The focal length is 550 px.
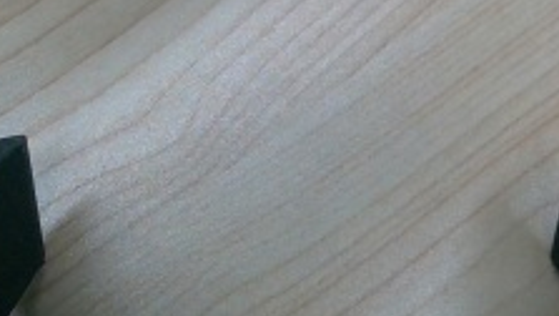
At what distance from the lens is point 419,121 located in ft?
0.452

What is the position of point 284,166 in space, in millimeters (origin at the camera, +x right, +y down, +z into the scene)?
(1, 2, 130)

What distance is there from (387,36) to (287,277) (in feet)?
0.225

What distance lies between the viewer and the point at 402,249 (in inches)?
4.93

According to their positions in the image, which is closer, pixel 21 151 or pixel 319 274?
pixel 21 151

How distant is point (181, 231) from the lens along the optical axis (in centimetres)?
12.3

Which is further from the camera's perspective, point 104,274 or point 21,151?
point 104,274

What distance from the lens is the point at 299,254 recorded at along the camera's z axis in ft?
0.404

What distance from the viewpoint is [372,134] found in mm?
135

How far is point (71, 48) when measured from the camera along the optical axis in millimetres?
139

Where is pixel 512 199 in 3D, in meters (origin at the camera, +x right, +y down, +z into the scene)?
(0.055, 0.010, 0.131)

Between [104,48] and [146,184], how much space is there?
0.039m

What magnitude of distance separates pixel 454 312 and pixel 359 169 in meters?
0.038

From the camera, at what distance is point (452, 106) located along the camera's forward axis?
0.140 meters

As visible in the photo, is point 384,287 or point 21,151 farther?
point 384,287

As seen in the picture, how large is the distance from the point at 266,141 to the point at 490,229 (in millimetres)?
56

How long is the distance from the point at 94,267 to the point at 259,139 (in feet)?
0.158

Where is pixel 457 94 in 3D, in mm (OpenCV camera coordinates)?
(45, -16, 141)

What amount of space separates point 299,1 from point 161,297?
0.085m

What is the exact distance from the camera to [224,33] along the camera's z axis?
0.143m

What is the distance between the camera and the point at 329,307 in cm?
11.9
